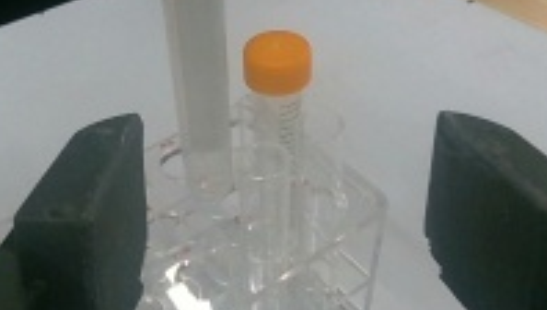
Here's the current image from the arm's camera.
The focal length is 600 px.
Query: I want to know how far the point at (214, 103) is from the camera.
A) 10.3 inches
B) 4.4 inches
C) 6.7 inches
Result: C
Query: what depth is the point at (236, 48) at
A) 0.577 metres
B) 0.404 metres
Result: B
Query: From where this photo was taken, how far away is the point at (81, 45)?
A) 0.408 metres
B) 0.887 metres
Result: A
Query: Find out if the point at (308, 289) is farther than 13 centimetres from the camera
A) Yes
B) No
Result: A
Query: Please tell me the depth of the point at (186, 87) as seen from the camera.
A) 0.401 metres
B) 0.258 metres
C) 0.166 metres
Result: C
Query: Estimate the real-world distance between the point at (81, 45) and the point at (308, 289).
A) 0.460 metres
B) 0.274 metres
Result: B
